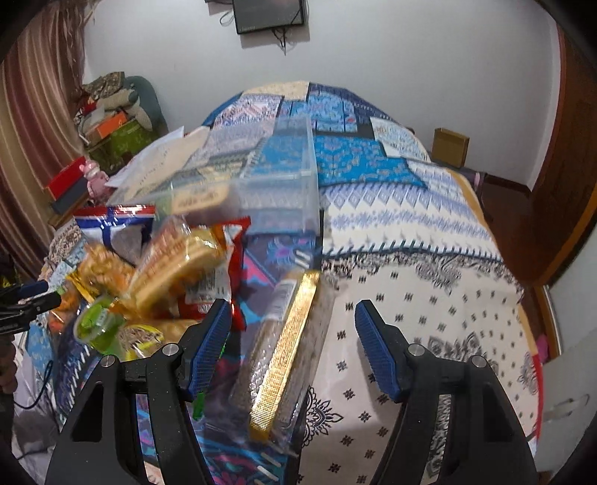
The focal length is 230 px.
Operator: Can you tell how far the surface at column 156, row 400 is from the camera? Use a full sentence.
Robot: Along the camera's viewing axis, the surface at column 156, row 400 is 48 mm out.
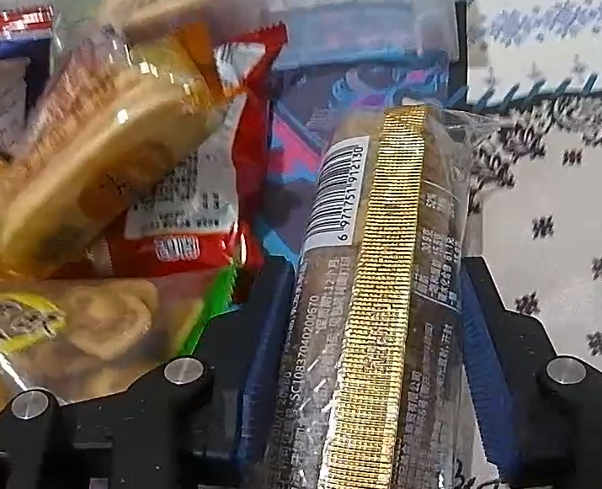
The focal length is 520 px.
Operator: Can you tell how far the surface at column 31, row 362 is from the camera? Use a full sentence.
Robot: Along the camera's viewing axis, the surface at column 31, row 362 is 112 mm out.
